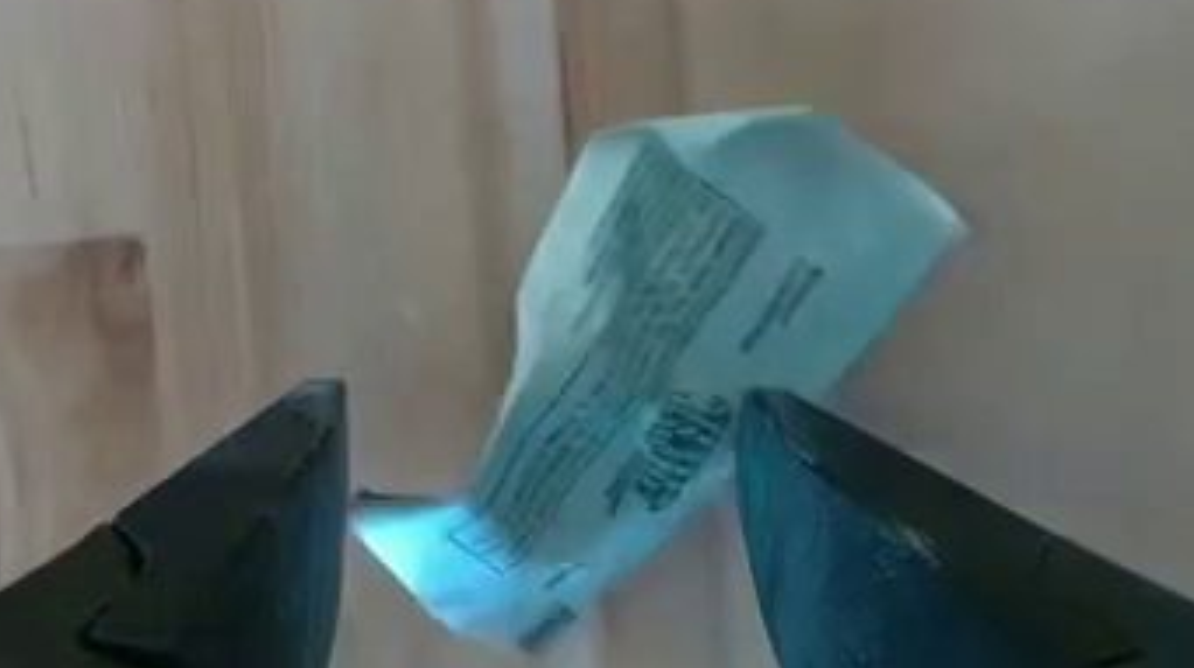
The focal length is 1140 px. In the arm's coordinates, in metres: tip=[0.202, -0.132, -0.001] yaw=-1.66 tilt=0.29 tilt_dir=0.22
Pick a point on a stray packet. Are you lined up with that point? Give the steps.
Stray packet: at (747, 239)
Spot straight below the gripper: (561, 444)
Offset right in the picture ≈ 0.018 m
Offset up in the picture ≈ 0.020 m
Picture right, in the arm's axes = (cos(yaw), sin(yaw)) = (cos(-1.66), sin(-1.66)) = (-0.089, -0.996)
Picture up, in the arm's axes = (-sin(yaw), cos(yaw)) = (0.996, -0.089)
Move = offset right * picture right + offset up * picture up = 0.018 * (-0.089, -0.996) + 0.020 * (0.996, -0.089) = (0.018, -0.020) m
New position = tip + move = (0.202, -0.132) + (0.018, -0.020) = (0.220, -0.152) m
Length of the move = sqrt(0.018^2 + (-0.020)^2) = 0.027 m
Lined up (within 0.02 m)? 0.027 >= 0.02, so no
